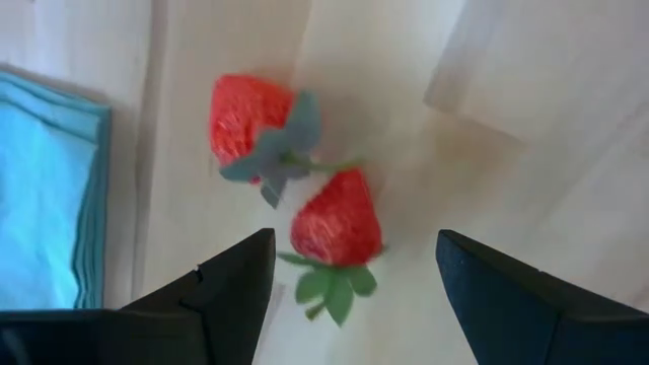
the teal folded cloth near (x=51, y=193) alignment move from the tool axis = 0.12 m left, 0.01 m up.
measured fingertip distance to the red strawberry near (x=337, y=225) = 0.01 m.
